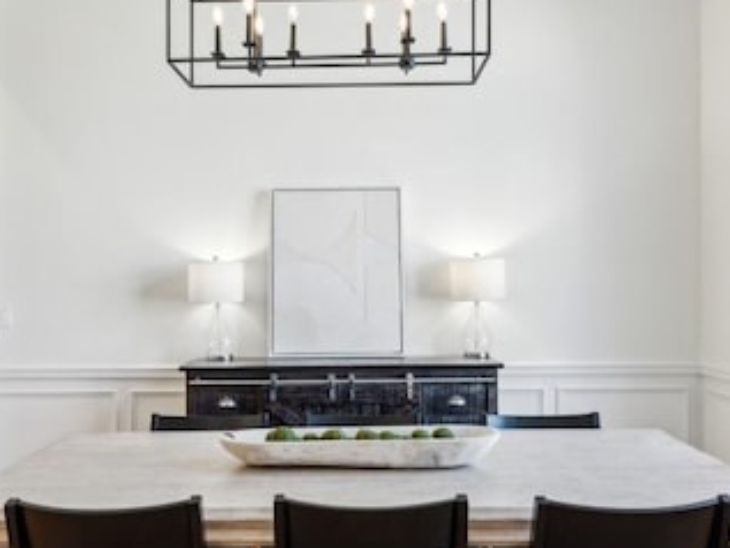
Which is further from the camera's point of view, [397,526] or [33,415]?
[33,415]

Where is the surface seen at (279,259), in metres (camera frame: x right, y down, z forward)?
(-0.47, -0.08, 4.04)

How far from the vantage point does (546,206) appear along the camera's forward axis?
4.13 metres

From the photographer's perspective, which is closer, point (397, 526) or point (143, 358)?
point (397, 526)

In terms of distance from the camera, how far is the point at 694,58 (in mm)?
4133

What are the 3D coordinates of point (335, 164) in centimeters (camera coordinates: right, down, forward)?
(-17, -60, 410)

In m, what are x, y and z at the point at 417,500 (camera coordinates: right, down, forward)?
(0.13, 0.56, 1.80)

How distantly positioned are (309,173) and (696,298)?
2.26 meters

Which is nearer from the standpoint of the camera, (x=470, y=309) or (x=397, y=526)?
(x=397, y=526)

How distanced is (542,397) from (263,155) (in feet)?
6.73

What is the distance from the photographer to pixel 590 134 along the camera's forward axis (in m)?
4.13

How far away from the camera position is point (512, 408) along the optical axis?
13.5ft

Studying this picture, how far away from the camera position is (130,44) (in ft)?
13.5

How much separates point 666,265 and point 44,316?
3.46m

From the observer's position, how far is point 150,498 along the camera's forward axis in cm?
184

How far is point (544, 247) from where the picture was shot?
4123mm

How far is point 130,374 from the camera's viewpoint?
406 cm

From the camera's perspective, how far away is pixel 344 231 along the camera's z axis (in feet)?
13.3

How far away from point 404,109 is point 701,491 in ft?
9.03

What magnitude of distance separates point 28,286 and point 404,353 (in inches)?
82.9

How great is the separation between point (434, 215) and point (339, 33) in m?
1.14
